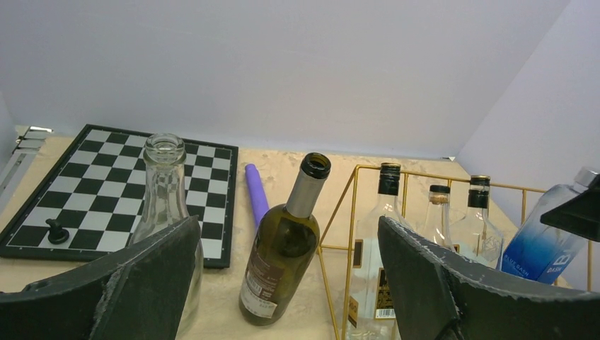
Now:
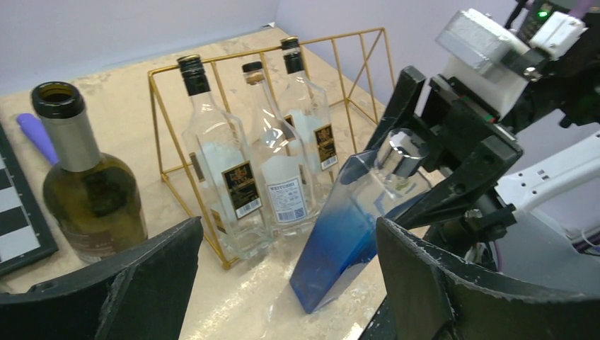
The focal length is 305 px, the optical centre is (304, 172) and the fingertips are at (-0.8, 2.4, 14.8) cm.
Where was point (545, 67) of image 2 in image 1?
out of view
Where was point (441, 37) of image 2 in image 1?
out of view
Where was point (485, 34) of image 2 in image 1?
out of view
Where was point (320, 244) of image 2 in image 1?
out of view
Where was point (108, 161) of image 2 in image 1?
[312, 220]
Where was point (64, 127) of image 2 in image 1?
[308, 183]
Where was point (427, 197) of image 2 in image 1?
out of view
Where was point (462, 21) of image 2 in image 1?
out of view
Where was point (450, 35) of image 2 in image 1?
out of view
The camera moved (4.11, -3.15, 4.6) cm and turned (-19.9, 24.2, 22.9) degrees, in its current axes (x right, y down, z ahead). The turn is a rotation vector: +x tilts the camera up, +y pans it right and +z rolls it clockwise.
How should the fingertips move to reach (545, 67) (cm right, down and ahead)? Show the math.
Same point in image 1: out of view, so can't triangulate
Depth by eye ~ 23.1 cm
Right of the camera ~ 18.5 cm
Down from the camera ~ -8.1 cm
From the fingertips = (right, down, depth) - fingertips = (18.5, -8.1, 23.1) - (-0.8, 2.4, 14.8) = (19.3, -10.5, 8.3) cm
If I closed now, would that point be between the fingertips? no
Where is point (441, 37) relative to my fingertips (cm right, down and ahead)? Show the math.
Same point in image 1: out of view, so can't triangulate
Depth by eye ~ 19.7 cm
Right of the camera = (x - centre x) * depth / focal length = (441 - 304) * 19.7 / 305 = 8.8 cm
Down from the camera = (y - centre y) * depth / focal length = (37 - 172) * 19.7 / 305 = -8.7 cm
From the fingertips = (right, down, depth) - fingertips = (8.8, -8.7, 19.7) - (-0.8, 2.4, 14.8) = (9.6, -11.1, 4.9) cm
If I closed now, would that point be between the fingertips? no
